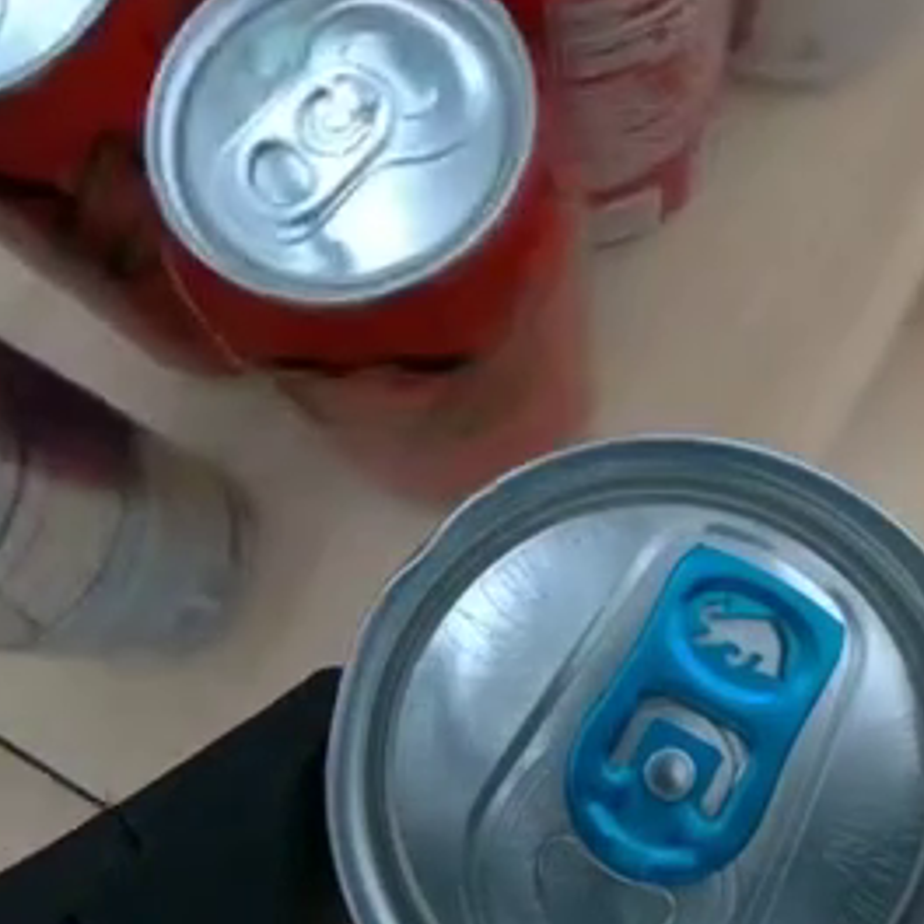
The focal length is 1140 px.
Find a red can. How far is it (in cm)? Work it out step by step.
Pixel: (362, 176)
Endpoints: (188, 289), (553, 157)
Apparent size = sqrt((553 - 188)^2 + (289 - 157)^2) = 388 px
True size: about 5.3 cm
Distance = focal length * true size / apparent size = 1140 * 5.3 / 388 = 15.6 cm
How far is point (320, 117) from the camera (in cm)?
15.4
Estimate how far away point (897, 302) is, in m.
0.273
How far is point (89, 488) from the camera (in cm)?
19.0
